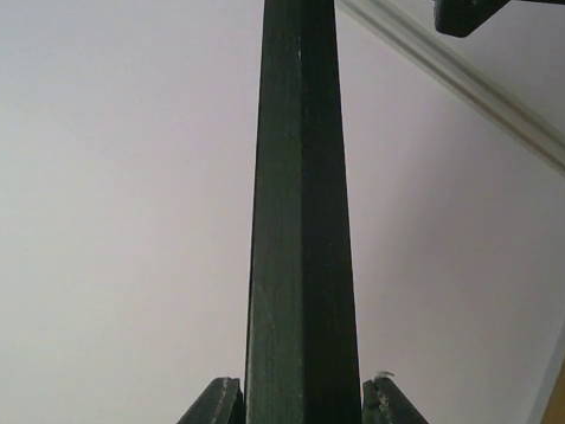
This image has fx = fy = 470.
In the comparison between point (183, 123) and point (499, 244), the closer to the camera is point (183, 123).
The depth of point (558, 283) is 58.9 centimetres.
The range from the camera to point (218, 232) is 48.7 centimetres.
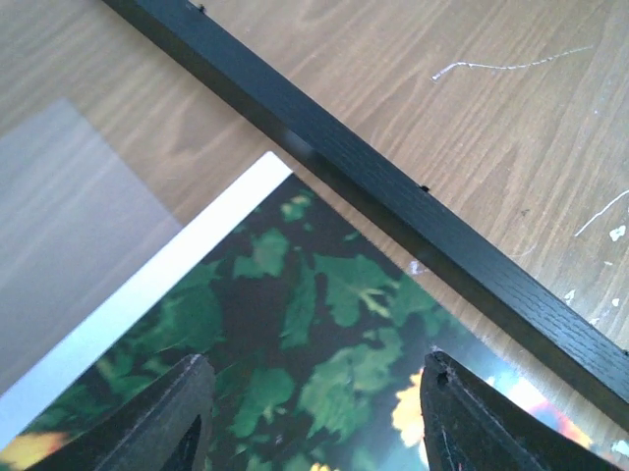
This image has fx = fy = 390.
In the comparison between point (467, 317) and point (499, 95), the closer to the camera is point (467, 317).
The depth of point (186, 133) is 19.8 centimetres.
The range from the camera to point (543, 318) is 17.3 centimetres.
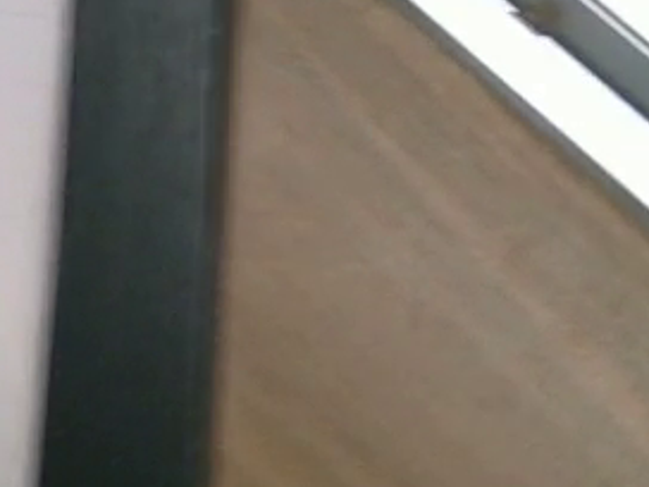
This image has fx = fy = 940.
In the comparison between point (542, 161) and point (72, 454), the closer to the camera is point (72, 454).
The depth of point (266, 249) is 13.1 centimetres.
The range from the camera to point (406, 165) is 13.6 centimetres.
